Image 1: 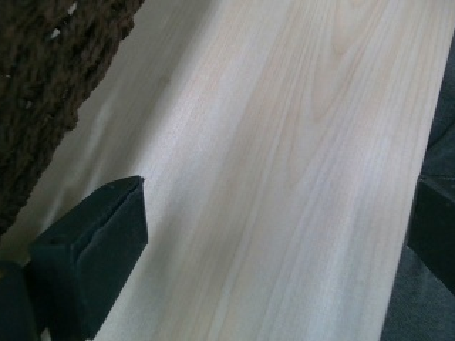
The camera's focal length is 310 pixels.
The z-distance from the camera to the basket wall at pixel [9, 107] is 10.5 centimetres.
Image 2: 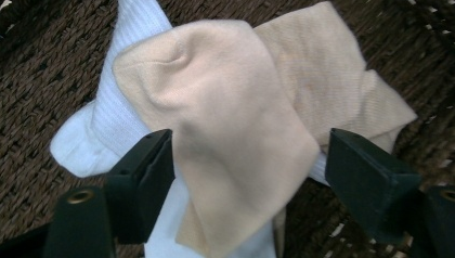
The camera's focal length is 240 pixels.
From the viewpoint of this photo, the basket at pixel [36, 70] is 14.9 centimetres away.
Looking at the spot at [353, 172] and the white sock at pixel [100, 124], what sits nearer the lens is the spot at [353, 172].
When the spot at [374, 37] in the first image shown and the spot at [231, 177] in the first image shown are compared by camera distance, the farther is the spot at [374, 37] in the first image shown.
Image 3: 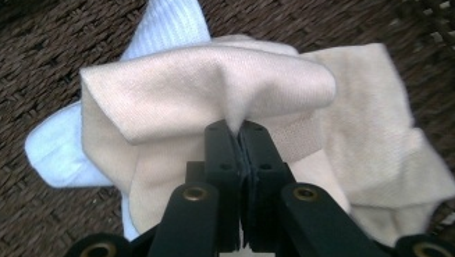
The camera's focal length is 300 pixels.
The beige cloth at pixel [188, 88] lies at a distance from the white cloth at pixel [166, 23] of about 4.9 centimetres.
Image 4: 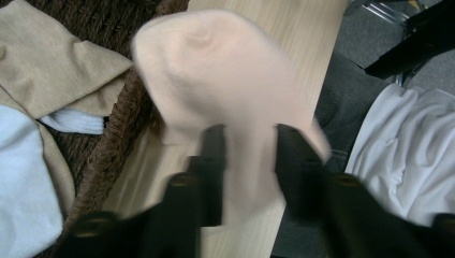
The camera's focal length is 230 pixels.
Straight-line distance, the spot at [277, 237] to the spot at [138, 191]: 21.6 centimetres.
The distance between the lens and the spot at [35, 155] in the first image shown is 12.6 centimetres.
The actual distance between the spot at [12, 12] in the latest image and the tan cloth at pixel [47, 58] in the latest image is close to 3.9 centimetres.
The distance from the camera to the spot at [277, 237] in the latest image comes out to 33.4 centimetres.
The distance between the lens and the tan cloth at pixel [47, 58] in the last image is 18.0 centimetres.
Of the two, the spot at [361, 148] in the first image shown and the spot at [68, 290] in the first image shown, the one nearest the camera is the spot at [68, 290] in the first image shown.
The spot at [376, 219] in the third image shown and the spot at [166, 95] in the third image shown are 13.2 centimetres apart.
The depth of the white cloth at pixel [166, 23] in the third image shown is 13.3 centimetres.
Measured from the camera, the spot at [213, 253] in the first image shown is 14.4 centimetres away.
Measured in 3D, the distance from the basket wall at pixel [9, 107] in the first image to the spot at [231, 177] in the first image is 9.0 centimetres.
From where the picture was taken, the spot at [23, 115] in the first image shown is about 11.2 centimetres away.
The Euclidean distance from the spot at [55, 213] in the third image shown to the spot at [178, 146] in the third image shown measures 9.0 centimetres.
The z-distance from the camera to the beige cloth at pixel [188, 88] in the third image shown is 10.0 centimetres.
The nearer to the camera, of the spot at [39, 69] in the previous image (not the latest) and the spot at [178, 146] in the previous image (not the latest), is the spot at [178, 146] in the previous image (not the latest).
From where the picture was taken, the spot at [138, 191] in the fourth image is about 22.0 centimetres away.
